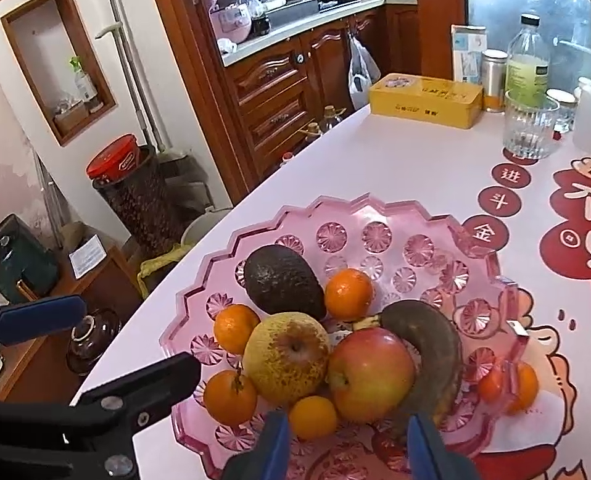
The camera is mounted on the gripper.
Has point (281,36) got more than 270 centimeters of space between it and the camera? no
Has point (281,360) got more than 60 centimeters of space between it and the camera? no
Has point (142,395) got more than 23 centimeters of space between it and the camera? no
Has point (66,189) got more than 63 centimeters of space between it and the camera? yes
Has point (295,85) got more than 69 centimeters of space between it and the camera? yes
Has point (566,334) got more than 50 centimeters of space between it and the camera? no
